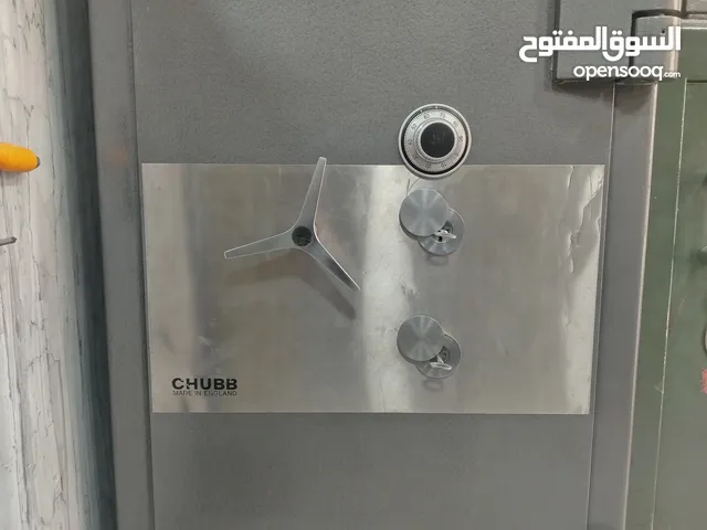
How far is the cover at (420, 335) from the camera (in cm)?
79.1
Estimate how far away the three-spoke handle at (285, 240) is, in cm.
75.3
